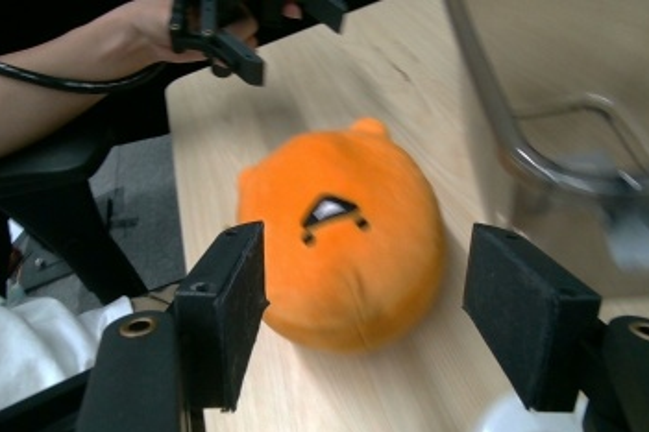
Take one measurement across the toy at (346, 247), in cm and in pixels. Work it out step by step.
Physical span: about 12.7 cm
Endpoints: (316, 131), (373, 347)
Apparent span = sqrt((373 - 316)^2 + (347 - 131)^2) = 223 px
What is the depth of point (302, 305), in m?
0.192
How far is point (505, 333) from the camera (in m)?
0.085
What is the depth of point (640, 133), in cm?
31.4
